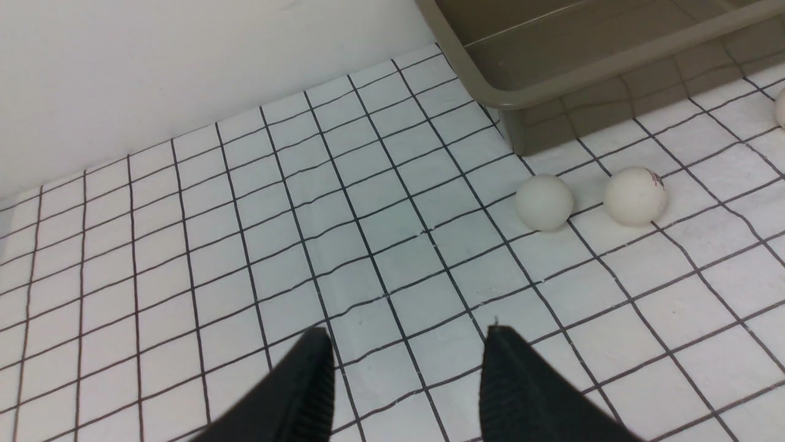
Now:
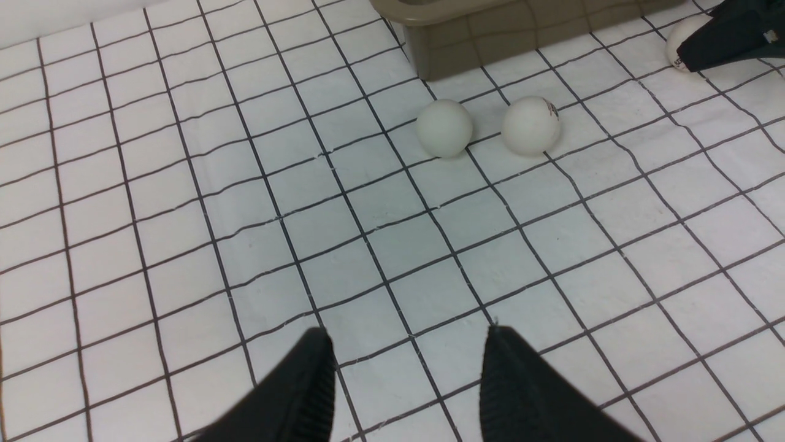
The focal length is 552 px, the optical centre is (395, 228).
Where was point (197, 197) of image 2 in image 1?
[311, 278]
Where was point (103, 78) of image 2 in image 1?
[227, 171]
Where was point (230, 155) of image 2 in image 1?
[339, 236]
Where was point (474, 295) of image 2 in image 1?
[588, 373]
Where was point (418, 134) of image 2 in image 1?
[517, 209]
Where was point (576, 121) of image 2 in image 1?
[682, 188]
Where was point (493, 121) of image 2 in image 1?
[594, 192]
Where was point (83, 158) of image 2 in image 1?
[210, 244]
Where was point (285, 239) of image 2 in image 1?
[393, 316]
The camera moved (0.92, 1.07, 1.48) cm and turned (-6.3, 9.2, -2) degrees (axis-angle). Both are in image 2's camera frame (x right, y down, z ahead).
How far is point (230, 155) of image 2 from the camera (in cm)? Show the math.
Match in image 1: (339, 236)
Lens distortion: small
With the camera's turn undone = (339, 236) rotated by (6.3, -9.2, 2) degrees = (247, 171)
Disparity in x = 247 - 230 = 17 px
Pixels from centre = 247 - 395 = -148 px
Depth = (focal length × move right - pixels from centre × move ahead) / disparity = (552 × 0.92 - (-148) × 1.48) / 17 = (507.84 - (-219.04)) / 17 = 726.88 / 17 = 42.8 cm
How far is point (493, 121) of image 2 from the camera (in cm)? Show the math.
Match in image 1: (594, 192)
Lens distortion: small
With the camera's turn undone = (594, 192) rotated by (6.3, -9.2, 2) degrees = (502, 138)
Disparity in y = 138 - 121 = 17 px
Pixels from centre = 138 - 228 = -90 px
Depth = (focal length × move down - pixels from centre × move ahead) / disparity = (552 × 1.07 - (-90) × 1.48) / 17 = (590.64 - (-133.2)) / 17 = 723.84 / 17 = 42.6 cm
